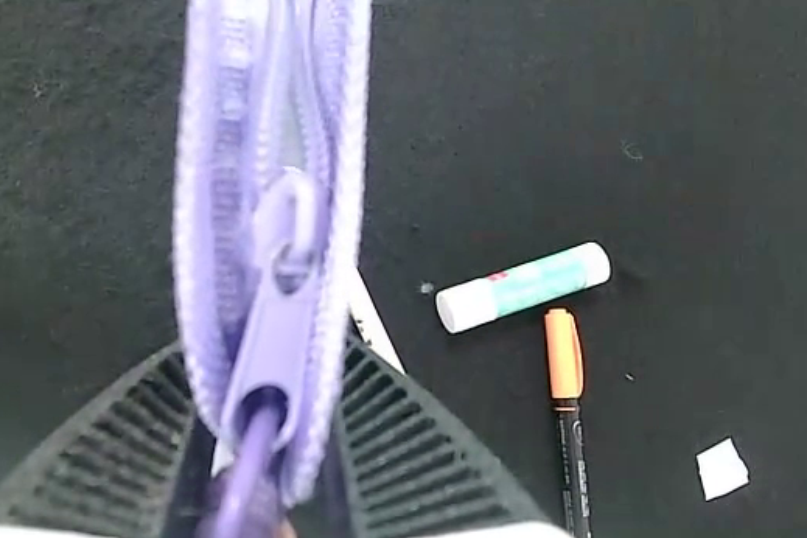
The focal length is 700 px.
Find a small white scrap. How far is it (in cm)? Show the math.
Location: (723, 468)
Opposite edges: (708, 447), (730, 492)
Size in pixels = √((730 − 708)² + (492 − 447)²) = 50 px
Actual size ≈ 2.2 cm
Distance = focal length × actual size ÷ size in pixels = 700 × 2.2 ÷ 50 = 30.8 cm
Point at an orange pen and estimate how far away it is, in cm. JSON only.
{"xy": [568, 394], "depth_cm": 32.0}
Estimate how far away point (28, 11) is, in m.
0.34
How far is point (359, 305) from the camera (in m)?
0.32
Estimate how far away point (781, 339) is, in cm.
34.6
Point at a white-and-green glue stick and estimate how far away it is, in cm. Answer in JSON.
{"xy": [523, 288], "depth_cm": 32.2}
